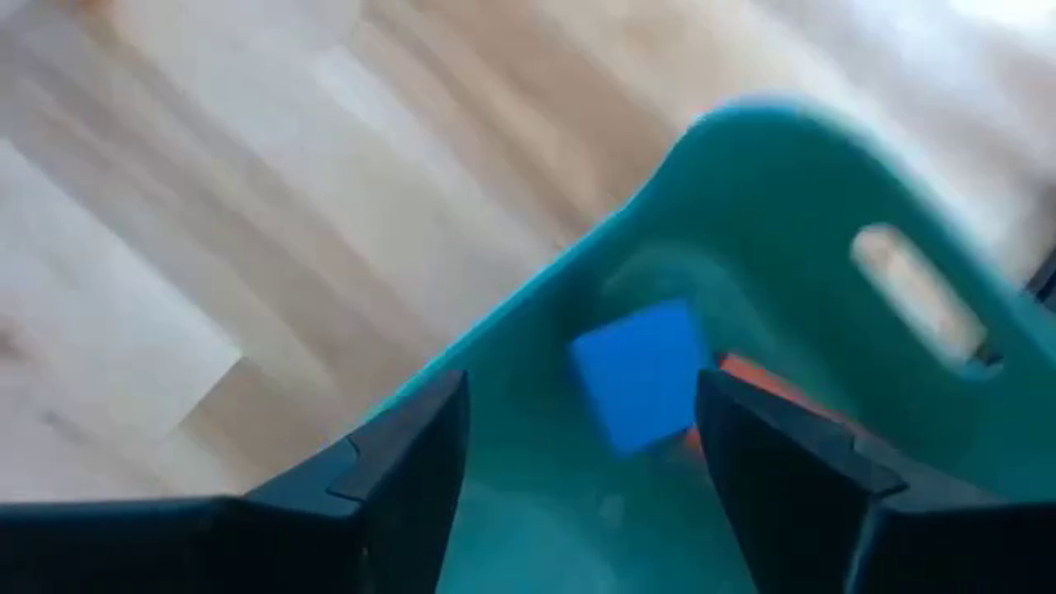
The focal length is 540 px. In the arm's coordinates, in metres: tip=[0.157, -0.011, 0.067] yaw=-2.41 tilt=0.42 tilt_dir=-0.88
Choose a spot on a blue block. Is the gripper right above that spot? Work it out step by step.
Blue block: at (644, 355)
Where the gripper would land: (576, 375)
Offset right in the image ≈ 0.019 m
Offset up in the image ≈ 0.005 m
Image right, in the arm's axes = (cos(yaw), sin(yaw)) = (cos(-2.41), sin(-2.41)) = (-0.744, -0.668)
Image up, in the arm's axes = (-sin(yaw), cos(yaw)) = (0.668, -0.744)
Move = offset right · image right + offset up · image up = 0.019 · (-0.744, -0.668) + 0.005 · (0.668, -0.744) = (-0.011, -0.016) m
Target = tip + move = (0.157, -0.011) + (-0.011, -0.016) = (0.146, -0.027) m
Length of the move = √((-0.011)² + (-0.016)²) = 0.019 m
Lined up (within 0.02 m)? 0.019 < 0.02, so yes
